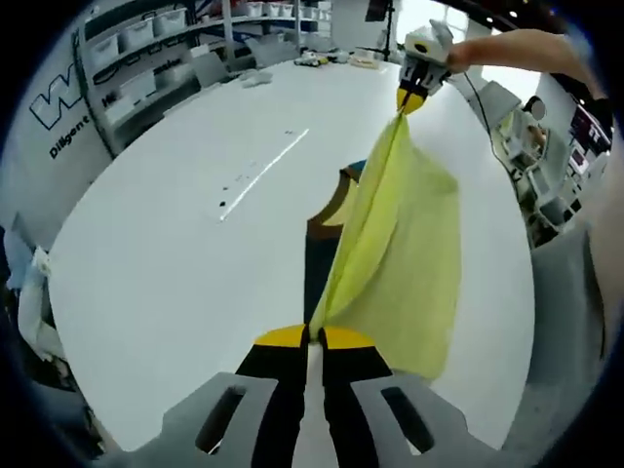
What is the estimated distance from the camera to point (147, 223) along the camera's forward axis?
0.272 meters

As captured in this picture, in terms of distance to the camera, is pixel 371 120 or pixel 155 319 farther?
pixel 371 120

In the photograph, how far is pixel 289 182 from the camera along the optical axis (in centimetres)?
32.2

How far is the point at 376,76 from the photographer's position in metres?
0.807

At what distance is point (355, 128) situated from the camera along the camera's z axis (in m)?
0.435

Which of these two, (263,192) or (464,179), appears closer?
(263,192)

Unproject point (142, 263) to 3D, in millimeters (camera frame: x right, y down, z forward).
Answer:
(-264, 47, 231)

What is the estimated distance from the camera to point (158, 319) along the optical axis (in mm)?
191

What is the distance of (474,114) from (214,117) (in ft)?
3.780

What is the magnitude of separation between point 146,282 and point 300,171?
0.998ft

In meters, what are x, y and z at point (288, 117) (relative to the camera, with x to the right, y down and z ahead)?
(-0.070, -0.291, 0.460)

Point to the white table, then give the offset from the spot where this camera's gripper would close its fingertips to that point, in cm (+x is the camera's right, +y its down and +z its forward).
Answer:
[175, 244], offset (-20.3, -3.4, 12.9)

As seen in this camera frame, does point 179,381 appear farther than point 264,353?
Yes

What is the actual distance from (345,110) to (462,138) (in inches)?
15.01

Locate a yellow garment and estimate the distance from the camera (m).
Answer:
(400, 244), 0.255 m

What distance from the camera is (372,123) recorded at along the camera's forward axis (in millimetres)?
458

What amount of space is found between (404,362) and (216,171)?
1.349ft

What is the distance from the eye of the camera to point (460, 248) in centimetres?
26.3

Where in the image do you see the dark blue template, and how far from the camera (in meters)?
[320, 253], 0.251 meters

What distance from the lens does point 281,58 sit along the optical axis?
3.423ft
